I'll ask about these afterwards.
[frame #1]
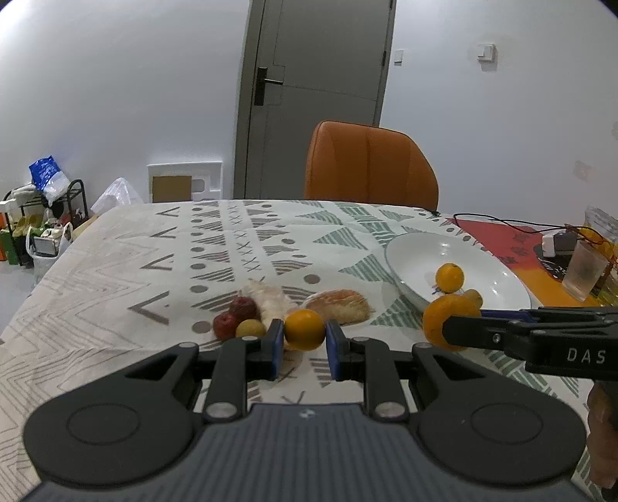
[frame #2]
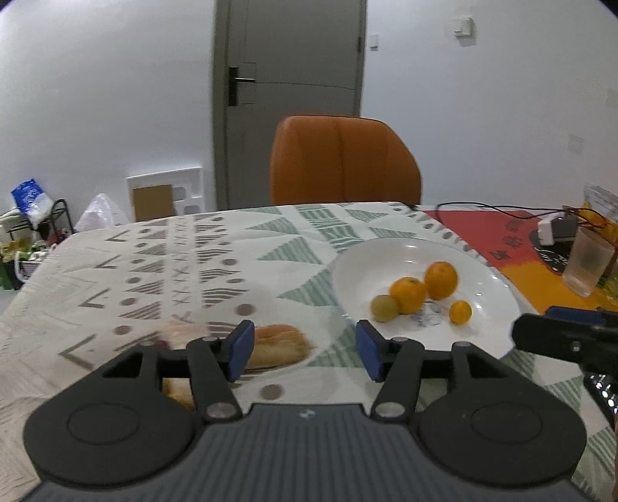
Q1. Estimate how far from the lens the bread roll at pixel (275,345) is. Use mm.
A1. 229mm

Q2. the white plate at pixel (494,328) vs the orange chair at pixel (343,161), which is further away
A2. the orange chair

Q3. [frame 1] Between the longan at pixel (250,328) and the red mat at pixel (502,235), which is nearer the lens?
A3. the longan

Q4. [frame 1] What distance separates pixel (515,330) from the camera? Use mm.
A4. 116mm

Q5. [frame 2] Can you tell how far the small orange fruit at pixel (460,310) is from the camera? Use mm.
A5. 256mm

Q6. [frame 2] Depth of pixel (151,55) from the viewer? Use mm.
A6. 1095mm

